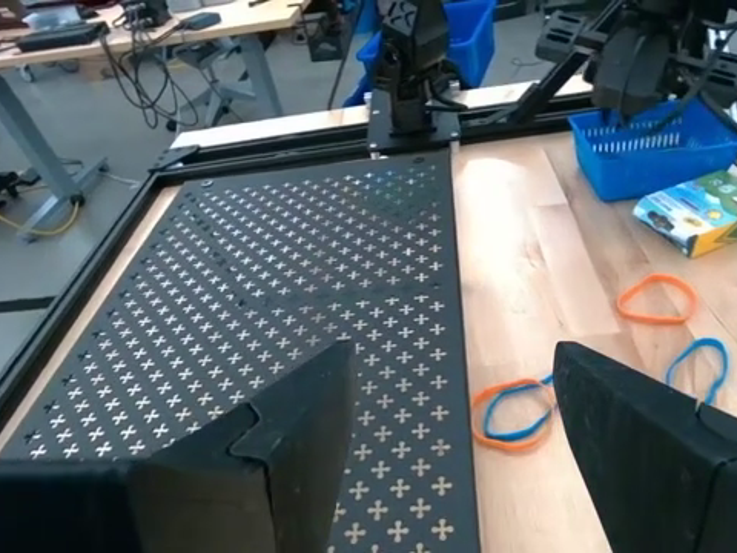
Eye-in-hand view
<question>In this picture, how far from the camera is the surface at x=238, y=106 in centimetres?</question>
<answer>About 300.4 centimeters</answer>
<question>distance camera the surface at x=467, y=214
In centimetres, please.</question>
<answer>About 54.1 centimeters</answer>
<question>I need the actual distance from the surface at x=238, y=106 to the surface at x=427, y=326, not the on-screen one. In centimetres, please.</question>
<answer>About 289.6 centimeters</answer>
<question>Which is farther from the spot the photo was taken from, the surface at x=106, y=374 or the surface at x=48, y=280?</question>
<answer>The surface at x=48, y=280</answer>
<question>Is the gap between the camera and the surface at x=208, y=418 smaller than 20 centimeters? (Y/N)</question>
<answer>N</answer>
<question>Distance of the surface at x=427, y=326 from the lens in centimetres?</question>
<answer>About 42.4 centimeters</answer>
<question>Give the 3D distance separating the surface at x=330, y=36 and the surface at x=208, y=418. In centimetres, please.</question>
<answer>About 186.3 centimeters</answer>
